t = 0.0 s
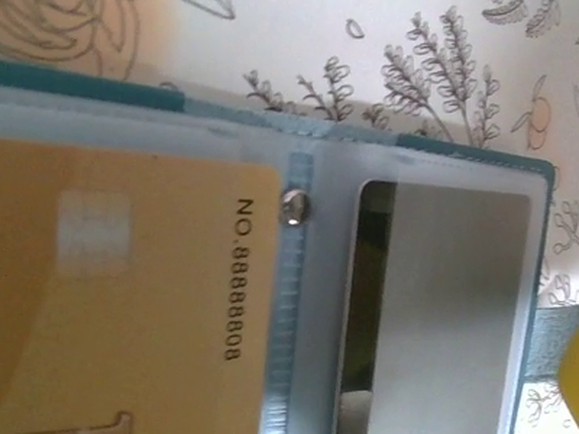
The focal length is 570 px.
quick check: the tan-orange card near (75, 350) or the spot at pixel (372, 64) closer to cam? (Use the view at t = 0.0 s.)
the tan-orange card near (75, 350)
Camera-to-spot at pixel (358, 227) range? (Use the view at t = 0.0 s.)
95 millimeters
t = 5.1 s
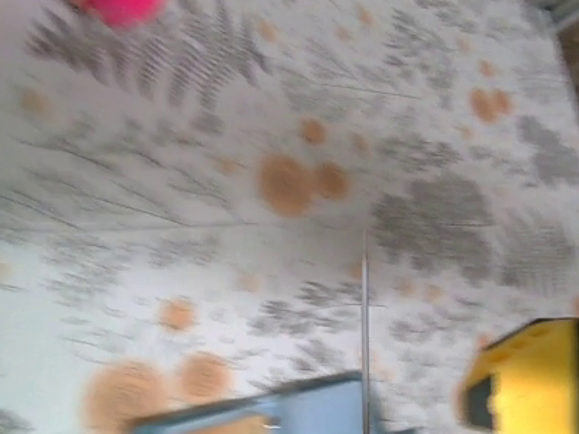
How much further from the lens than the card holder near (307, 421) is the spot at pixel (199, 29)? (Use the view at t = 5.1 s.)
71 millimeters
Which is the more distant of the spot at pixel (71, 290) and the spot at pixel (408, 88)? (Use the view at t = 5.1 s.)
the spot at pixel (408, 88)
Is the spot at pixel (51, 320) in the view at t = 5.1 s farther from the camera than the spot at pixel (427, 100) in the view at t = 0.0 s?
yes
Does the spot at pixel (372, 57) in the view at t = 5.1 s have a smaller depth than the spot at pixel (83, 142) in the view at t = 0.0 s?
no
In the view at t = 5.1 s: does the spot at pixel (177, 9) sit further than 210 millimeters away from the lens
yes
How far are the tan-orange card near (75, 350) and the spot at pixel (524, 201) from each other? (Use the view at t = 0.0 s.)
98 millimeters
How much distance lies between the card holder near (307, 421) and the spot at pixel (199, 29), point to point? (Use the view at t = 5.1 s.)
263 millimeters
